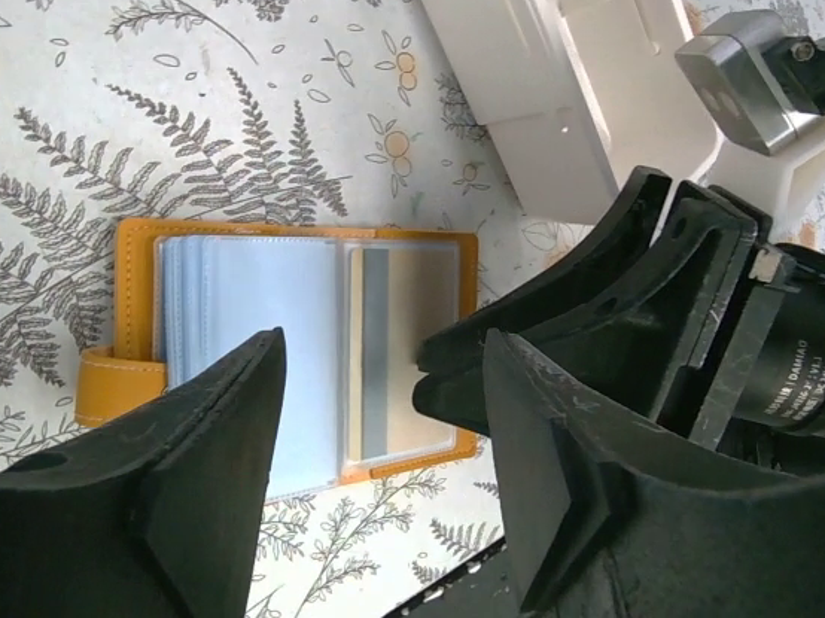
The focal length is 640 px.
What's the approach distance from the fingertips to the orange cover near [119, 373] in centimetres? Approximately 2.0 cm.
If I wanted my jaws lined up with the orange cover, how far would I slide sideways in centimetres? 8.4 cm left.
